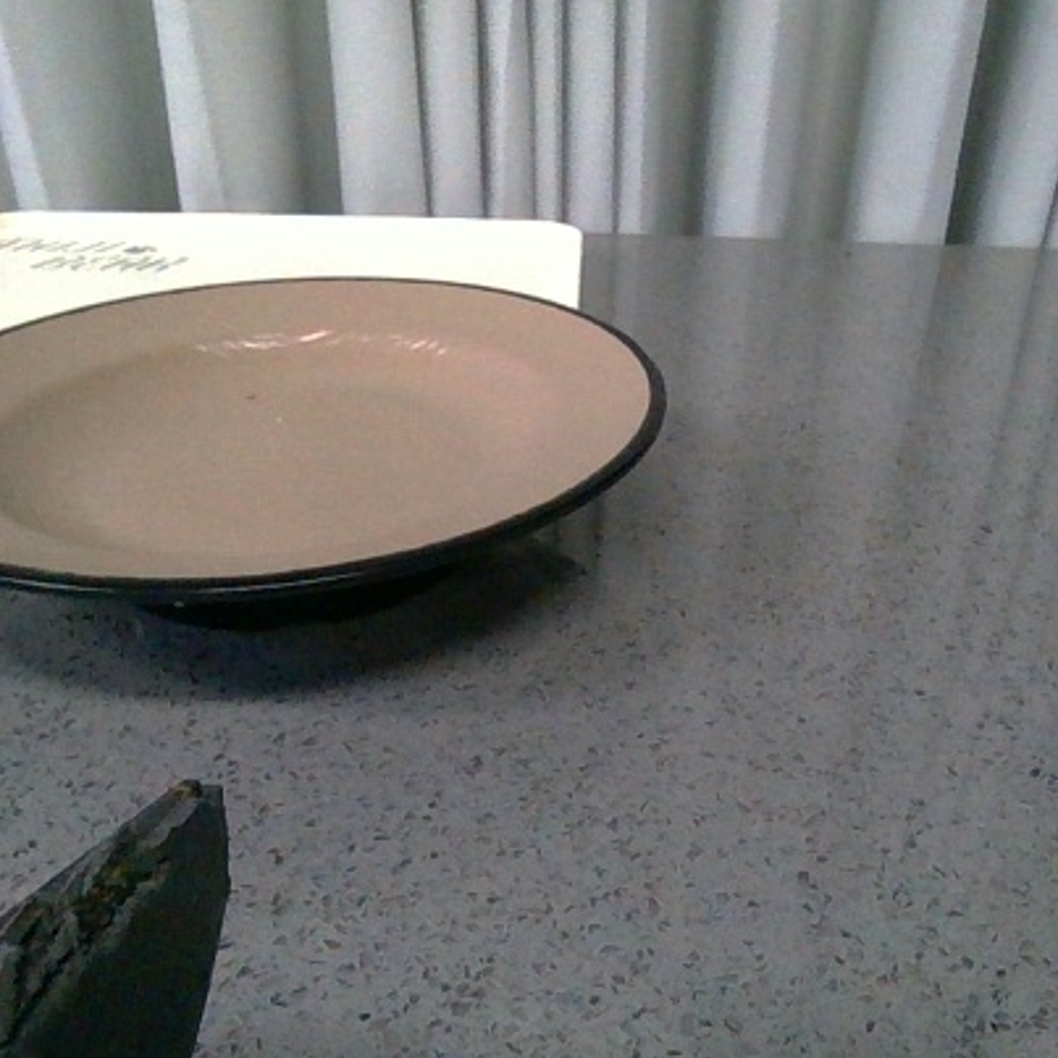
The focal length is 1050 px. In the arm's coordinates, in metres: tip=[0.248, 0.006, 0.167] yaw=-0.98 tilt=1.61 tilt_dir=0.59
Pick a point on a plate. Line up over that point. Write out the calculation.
Plate: pixel (261, 421)
Where the gripper would land: below the image
Error right in the image ≈ -0.107 m
Error up in the image ≈ 0.259 m
Image right, in the arm's axes = (cos(yaw), sin(yaw)) = (cos(-0.98), sin(-0.98)) = (0.557, -0.830)
Image up, in the arm's axes = (-sin(yaw), cos(yaw)) = (0.830, 0.557)
Move = error right · image right + error up · image up = -0.107 · (0.557, -0.830) + 0.259 · (0.830, 0.557) = (0.155, 0.233) m
New position = tip + move = (0.248, 0.006) + (0.155, 0.233) = (0.403, 0.239) m
Distance to move = √(0.155² + 0.233²) = 0.280 m
Lined up to begin with (within 0.02 m)? 0.280 ≥ 0.02, so no
